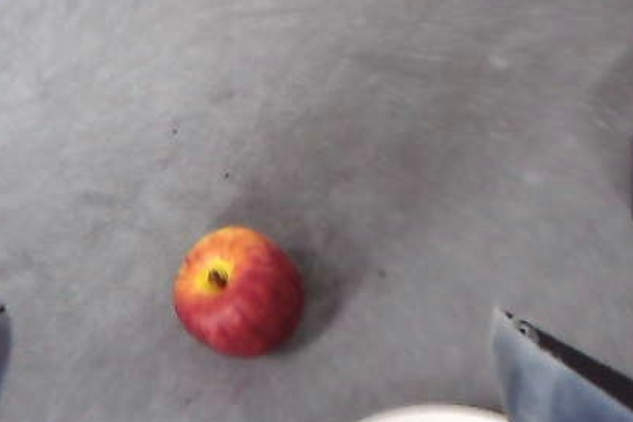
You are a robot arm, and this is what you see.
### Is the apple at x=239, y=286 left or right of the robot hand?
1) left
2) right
1

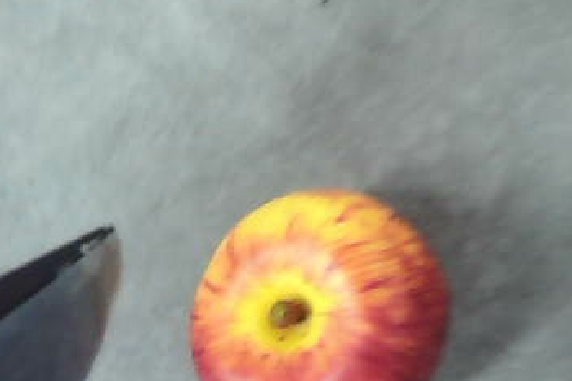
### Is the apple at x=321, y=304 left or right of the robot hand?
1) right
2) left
2

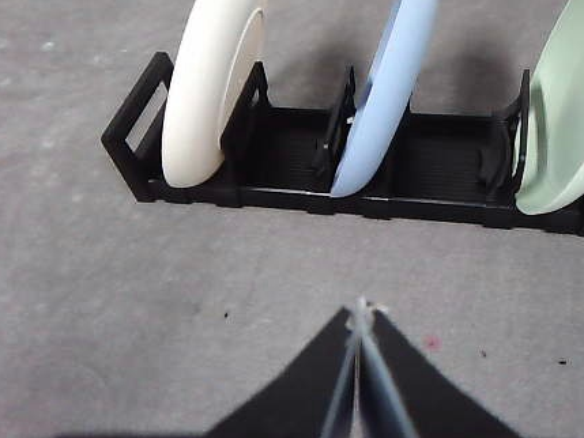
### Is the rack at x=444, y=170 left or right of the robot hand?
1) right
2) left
1

